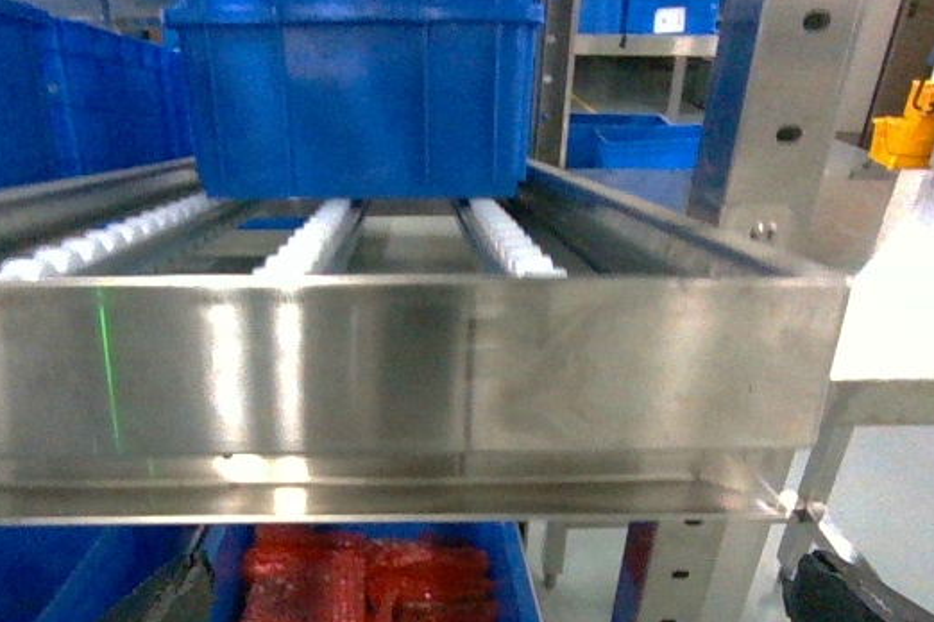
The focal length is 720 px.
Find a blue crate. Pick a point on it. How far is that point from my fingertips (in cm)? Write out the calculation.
Where the fingertips would meet: pixel (495, 573), depth: about 10.1 cm
Blue crate: pixel (344, 81), depth: about 66.7 cm
Ahead = object depth - fingertip depth = 66.7 - 10.1 = 56.6 cm
Right of the fingertips: about -9.0 cm
Down from the fingertips: about -33.0 cm
Total distance = sqrt(ahead^2 + right^2 + down^2) = sqrt(56.6^2 + (-9.0)^2 + (-33.0)^2) = 66.1 cm
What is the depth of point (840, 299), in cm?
25.3
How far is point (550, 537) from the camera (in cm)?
131.2
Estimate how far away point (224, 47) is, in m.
0.65
